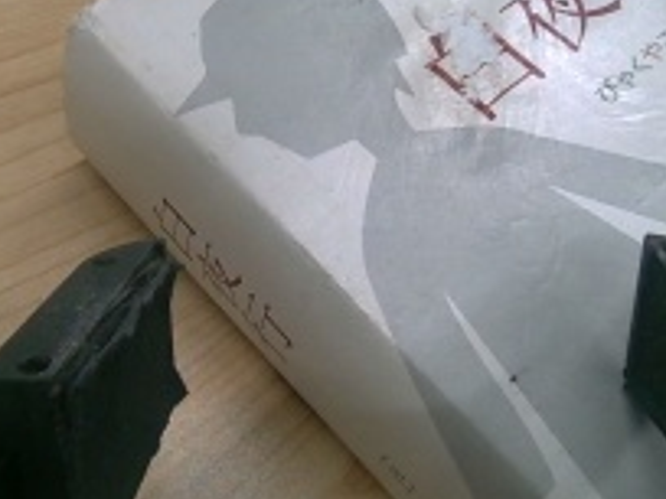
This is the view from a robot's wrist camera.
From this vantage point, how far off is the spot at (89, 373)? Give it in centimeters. around 6.4 centimeters
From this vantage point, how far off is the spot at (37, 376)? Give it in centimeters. around 6.0 centimeters
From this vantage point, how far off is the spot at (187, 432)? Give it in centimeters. around 13.2 centimeters
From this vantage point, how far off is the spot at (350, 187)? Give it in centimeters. around 12.1 centimeters
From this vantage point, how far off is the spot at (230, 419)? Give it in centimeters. around 13.6 centimeters
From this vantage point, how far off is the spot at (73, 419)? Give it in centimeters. around 6.2 centimeters
